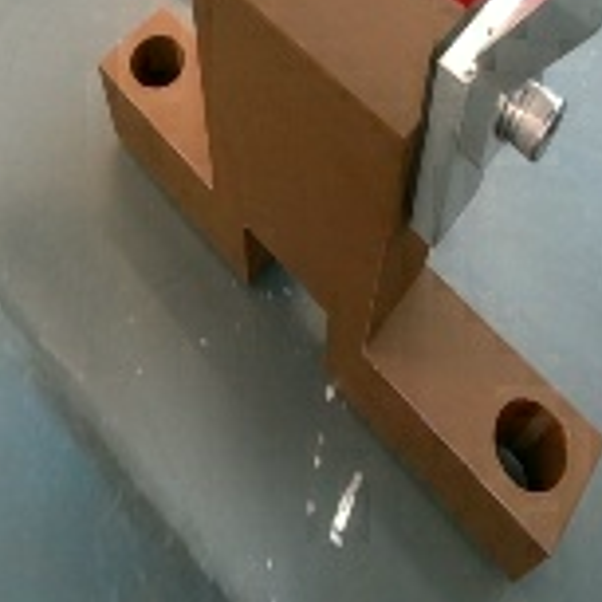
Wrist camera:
Depth to the upright block @ (316,100), please. In centimeters, please. Leave out the unit.
Answer:
12.5
What margin of depth does the spot at pixel (446,529) have over the spot at pixel (478,9) (centimeters)? Leave out the unit.
Answer:
8.6
The spot at pixel (596,1): less than 20 centimeters from camera? (Y/N)
Answer:
Y.
Let me know the depth of the spot at pixel (60,222). In centimeters, please. Leave out the unit.
Answer:
22.4
What's the distance to the spot at pixel (5,190) from the camera position (centimeters)? Leave out the unit.
Answer:
22.8
